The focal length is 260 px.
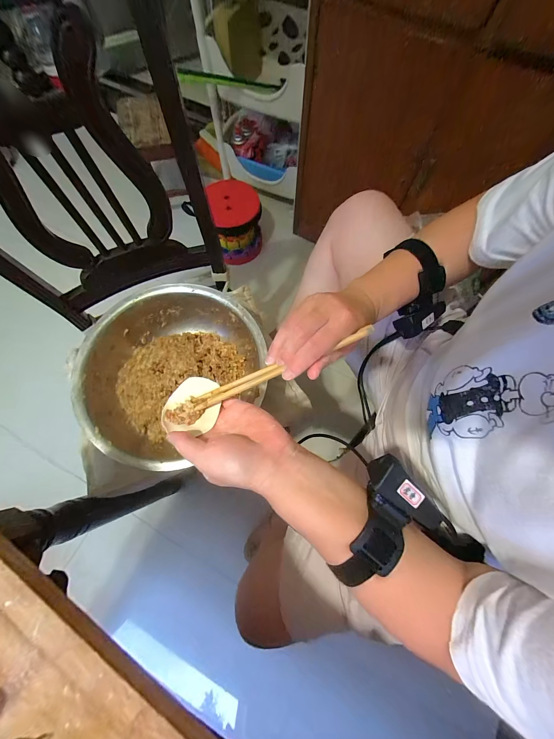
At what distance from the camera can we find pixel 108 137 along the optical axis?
0.398m

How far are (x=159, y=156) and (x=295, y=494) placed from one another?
4.225 feet

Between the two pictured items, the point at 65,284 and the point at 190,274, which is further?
the point at 190,274

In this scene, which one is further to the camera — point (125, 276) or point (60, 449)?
point (60, 449)

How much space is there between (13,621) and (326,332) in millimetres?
326

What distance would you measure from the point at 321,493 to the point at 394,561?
0.076m

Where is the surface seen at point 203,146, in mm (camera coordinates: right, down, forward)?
(-349, -1056, 1231)

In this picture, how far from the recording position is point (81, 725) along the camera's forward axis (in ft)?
0.555

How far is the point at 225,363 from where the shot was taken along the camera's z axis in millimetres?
545

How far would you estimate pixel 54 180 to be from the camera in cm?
40.9

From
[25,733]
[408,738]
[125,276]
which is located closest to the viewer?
[25,733]

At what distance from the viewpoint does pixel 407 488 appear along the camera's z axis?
0.230 meters

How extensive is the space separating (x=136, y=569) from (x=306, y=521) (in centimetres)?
89.4

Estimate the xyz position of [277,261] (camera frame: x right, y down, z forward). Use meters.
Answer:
(0.004, -0.509, 1.226)

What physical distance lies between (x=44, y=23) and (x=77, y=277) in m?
0.341

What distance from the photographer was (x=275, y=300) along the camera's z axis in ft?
4.132

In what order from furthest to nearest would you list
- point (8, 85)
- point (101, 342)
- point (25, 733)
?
point (101, 342)
point (8, 85)
point (25, 733)

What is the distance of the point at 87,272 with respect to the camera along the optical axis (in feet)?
1.725

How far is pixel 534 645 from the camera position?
160 millimetres

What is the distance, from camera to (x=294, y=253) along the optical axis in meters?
1.231

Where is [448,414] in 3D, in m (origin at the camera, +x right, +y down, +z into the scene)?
(0.159, 0.041, 0.242)

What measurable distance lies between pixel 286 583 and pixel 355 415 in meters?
0.606

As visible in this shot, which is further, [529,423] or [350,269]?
[350,269]
